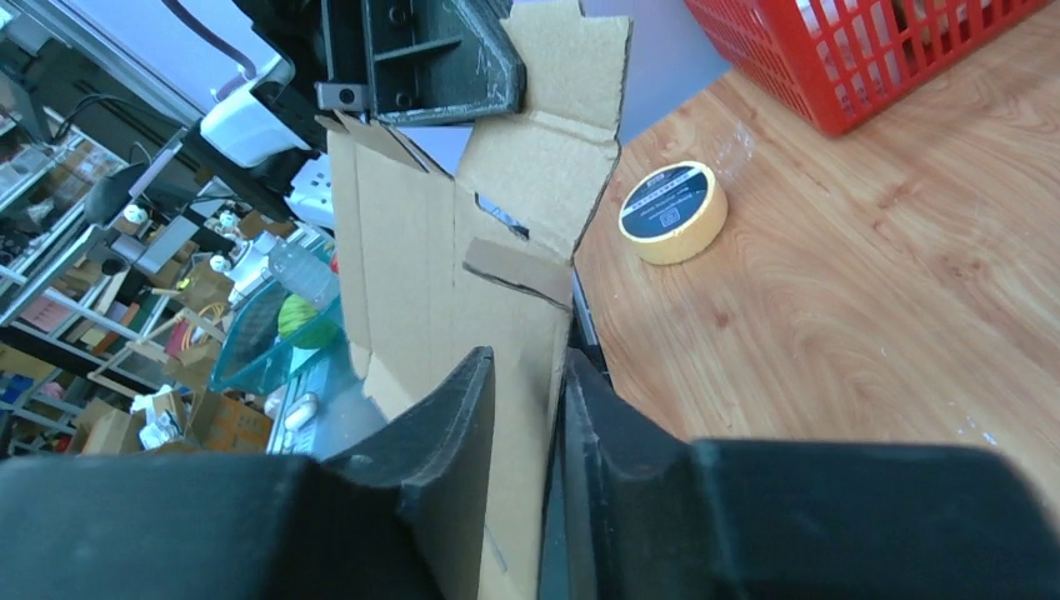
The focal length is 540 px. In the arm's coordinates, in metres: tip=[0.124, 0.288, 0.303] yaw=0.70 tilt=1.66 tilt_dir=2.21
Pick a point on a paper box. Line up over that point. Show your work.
Paper box: pixel (454, 286)
Going straight down, the gripper lands: below the picture
Offset right in the picture ≈ -0.024 m
Offset up in the picture ≈ 0.046 m
Picture right, in the arm's axes = (cos(yaw), sin(yaw)) = (cos(0.70), sin(0.70)) = (0.765, 0.644)
Picture up, in the arm's axes = (-sin(yaw), cos(yaw)) = (-0.644, 0.765)
Move = offset right · picture right + offset up · picture up = -0.024 · (0.765, 0.644) + 0.046 · (-0.644, 0.765) = (-0.048, 0.020) m
New position = tip + move = (0.124, 0.288) + (-0.048, 0.020) = (0.076, 0.308) m
Length of the move = √((-0.048)² + 0.020²) = 0.052 m
Lined up before moving (within 0.02 m)? 0.052 ≥ 0.02, so no
